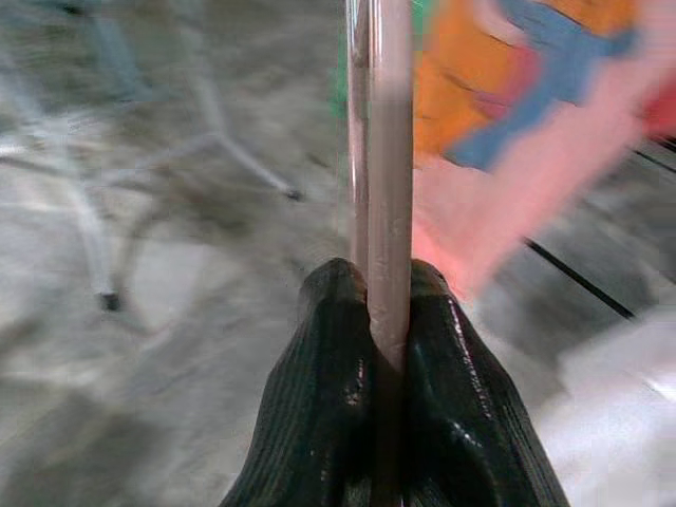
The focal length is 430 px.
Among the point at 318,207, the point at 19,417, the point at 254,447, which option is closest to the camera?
the point at 254,447

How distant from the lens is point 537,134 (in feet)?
1.672

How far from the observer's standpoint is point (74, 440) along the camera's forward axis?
0.754 metres

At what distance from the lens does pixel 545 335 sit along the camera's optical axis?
0.953 m

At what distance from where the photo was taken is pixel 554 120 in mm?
499

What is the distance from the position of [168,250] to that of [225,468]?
17.81 inches

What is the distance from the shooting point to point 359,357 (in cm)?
6.1

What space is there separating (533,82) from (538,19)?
6.6cm

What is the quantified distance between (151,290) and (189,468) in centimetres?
34.5

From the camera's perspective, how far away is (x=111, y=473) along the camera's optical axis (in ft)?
2.419

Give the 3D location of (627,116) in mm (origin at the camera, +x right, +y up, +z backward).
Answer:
(350, 161, -521)

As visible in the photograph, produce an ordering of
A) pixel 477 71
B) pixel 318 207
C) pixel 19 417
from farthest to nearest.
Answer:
pixel 318 207 > pixel 19 417 > pixel 477 71

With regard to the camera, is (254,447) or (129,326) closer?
(254,447)

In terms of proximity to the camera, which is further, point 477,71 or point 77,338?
point 77,338

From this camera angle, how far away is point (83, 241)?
91.8 cm

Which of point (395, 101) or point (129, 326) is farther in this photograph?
point (129, 326)

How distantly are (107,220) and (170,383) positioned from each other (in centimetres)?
40.7

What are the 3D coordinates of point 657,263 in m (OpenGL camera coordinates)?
(0.835, -0.038, -1.128)

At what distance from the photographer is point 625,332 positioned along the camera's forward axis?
77.3 centimetres

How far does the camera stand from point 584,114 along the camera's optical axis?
502 millimetres

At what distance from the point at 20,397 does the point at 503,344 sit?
0.945m

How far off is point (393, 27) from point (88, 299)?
3.106 ft

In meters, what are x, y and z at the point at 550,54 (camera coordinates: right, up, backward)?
(0.213, 0.197, -0.432)
